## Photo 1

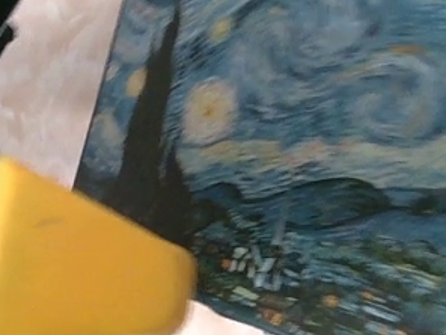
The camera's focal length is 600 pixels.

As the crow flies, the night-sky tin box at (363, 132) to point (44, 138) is 26.6 centimetres.
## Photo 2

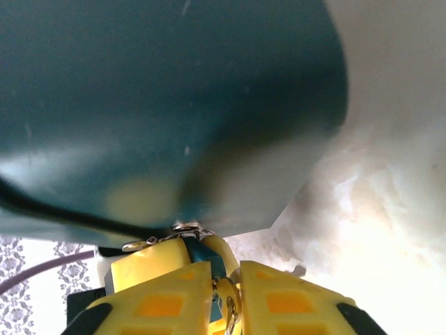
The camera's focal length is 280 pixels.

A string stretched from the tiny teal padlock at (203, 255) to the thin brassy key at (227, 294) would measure 1.6 centimetres.
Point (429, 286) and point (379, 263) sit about 2.2 centimetres from each other.
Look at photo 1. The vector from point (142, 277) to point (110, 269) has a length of 0.6 centimetres.
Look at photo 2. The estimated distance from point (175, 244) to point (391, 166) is 8.6 centimetres.
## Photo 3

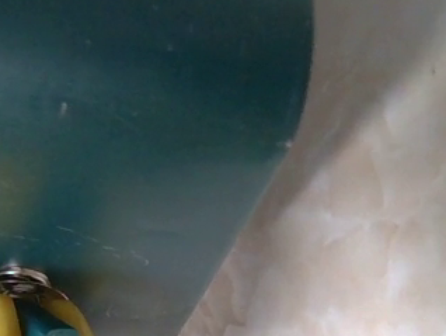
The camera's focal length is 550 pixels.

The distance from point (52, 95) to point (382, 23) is 10.4 centimetres.
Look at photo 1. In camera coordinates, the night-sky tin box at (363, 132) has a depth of 16.9 centimetres.
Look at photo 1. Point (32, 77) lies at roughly 40.9 centimetres from the camera.
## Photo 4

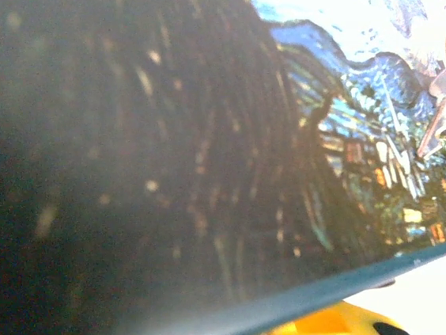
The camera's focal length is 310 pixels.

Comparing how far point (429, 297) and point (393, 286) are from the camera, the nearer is point (393, 286).
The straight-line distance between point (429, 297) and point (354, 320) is 21.7 centimetres.
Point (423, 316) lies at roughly 21.2 centimetres from the camera.
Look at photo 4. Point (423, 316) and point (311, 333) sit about 20.9 centimetres from each other.
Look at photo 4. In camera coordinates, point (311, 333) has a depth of 5.9 centimetres.
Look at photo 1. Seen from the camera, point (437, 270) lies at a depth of 15.0 centimetres.
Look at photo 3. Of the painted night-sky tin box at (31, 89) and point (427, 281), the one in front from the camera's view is the painted night-sky tin box at (31, 89).
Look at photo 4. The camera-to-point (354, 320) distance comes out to 6.4 centimetres.
